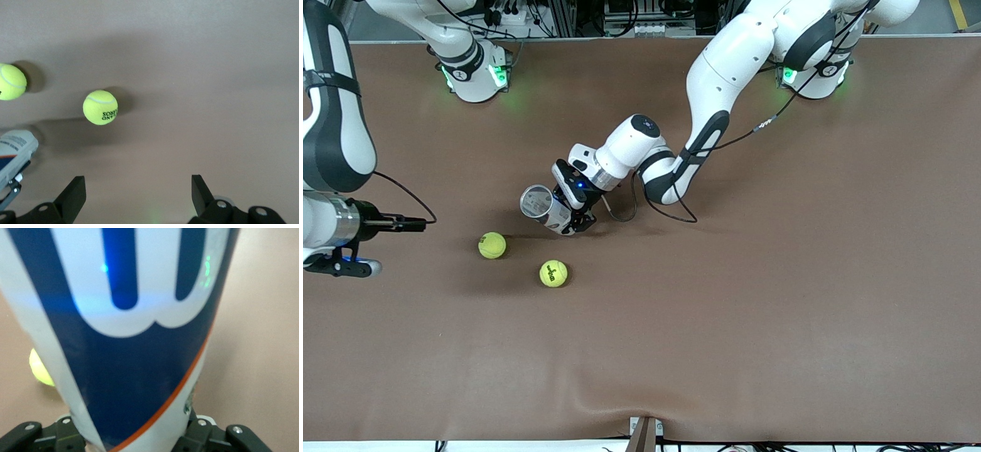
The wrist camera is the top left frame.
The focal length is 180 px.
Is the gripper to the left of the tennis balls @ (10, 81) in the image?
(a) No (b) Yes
a
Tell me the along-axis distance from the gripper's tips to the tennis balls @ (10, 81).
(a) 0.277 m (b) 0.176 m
b
